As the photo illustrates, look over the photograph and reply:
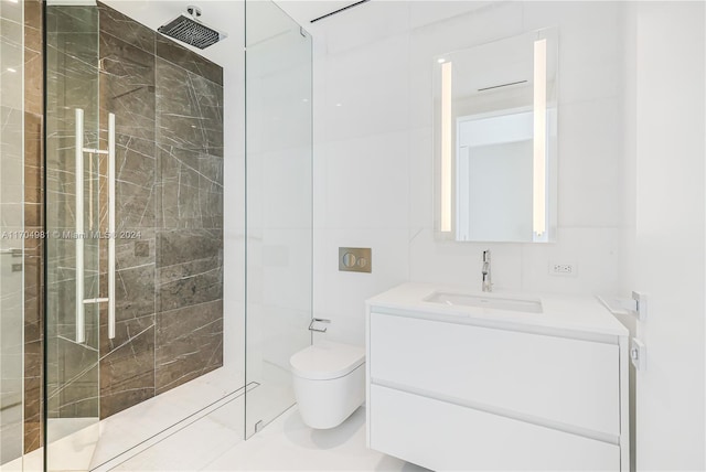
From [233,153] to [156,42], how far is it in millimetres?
901

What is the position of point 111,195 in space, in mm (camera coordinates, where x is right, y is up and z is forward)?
(-1272, 212, 1727)

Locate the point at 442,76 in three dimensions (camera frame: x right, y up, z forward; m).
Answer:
(0.52, 0.92, 1.88)

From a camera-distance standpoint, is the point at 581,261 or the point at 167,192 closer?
the point at 581,261

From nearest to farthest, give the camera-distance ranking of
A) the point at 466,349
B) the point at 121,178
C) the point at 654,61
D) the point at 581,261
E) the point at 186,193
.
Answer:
the point at 654,61 → the point at 466,349 → the point at 581,261 → the point at 121,178 → the point at 186,193

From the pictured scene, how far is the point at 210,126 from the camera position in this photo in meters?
2.70

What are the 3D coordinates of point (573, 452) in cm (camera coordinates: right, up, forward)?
(78, -77, 116)

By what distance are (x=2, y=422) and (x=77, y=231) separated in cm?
97

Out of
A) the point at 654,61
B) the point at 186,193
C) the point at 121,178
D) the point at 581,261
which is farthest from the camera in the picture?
the point at 186,193

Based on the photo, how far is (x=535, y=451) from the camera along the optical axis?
4.00 ft

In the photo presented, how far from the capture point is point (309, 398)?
1746 mm

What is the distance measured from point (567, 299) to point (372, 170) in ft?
4.17

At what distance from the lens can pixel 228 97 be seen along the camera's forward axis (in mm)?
2785

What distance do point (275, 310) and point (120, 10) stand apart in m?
2.20

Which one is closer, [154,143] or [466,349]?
[466,349]

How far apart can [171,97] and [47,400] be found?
202cm

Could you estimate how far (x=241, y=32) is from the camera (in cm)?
237

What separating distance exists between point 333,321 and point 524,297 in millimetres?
1220

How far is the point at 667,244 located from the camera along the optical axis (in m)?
0.71

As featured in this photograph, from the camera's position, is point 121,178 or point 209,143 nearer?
point 121,178

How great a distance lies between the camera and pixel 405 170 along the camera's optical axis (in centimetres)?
200

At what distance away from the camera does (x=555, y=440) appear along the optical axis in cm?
119

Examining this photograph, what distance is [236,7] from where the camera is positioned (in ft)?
6.81
